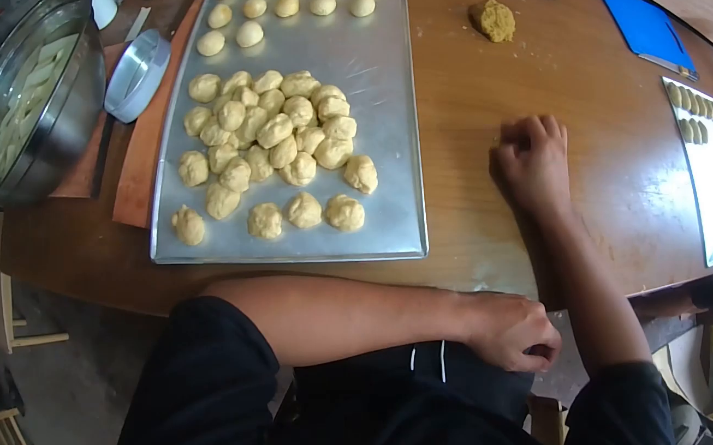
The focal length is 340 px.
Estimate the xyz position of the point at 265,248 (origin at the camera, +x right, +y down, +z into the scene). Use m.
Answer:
(-0.099, 0.028, 0.355)

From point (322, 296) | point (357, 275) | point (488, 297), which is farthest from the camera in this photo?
point (357, 275)

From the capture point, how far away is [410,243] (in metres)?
0.363

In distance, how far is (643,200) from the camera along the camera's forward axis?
1.376 feet

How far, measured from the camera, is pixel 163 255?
0.345 m

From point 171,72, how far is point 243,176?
0.726 ft

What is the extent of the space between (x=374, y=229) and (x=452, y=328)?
134mm

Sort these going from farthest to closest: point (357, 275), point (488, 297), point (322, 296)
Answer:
point (357, 275) → point (488, 297) → point (322, 296)

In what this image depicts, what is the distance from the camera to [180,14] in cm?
43.2

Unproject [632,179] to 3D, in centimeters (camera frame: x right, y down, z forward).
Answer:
(46.1, -6.7, 42.5)

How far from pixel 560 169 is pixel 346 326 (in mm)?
304

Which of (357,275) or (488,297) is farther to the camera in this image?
(357,275)

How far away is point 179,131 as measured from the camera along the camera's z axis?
0.374 metres

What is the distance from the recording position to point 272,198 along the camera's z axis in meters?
0.372

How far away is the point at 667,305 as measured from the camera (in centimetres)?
81.5

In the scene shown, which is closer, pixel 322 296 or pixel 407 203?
pixel 322 296

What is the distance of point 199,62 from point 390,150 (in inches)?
11.80

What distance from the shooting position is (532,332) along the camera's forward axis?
0.979ft

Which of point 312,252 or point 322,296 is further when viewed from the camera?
point 312,252

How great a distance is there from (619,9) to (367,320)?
887 mm

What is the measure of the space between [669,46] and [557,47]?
48.3cm

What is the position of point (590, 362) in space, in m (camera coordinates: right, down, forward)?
(0.270, 0.180, 0.308)

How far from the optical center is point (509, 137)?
408 millimetres
